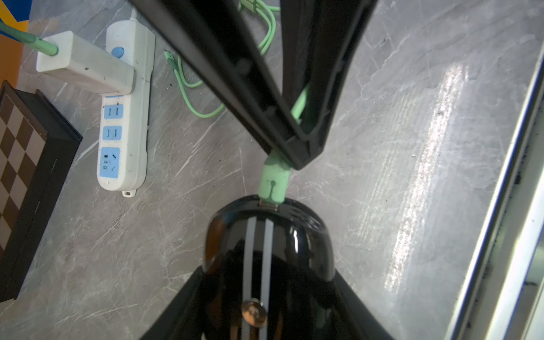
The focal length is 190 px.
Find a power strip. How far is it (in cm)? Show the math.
Position in the image: (129, 38)
Edges: (102, 105), (148, 109)
Apparent size = sqrt((148 - 102)^2 + (109 - 105)^2) = 46 px
Real size ≈ 5.4 cm
Distance from the camera = focal length * real size / apparent size = 190 * 5.4 / 46 = 22.3 cm
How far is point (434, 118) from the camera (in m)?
0.15
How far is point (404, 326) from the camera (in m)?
0.15
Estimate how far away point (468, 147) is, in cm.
14.1
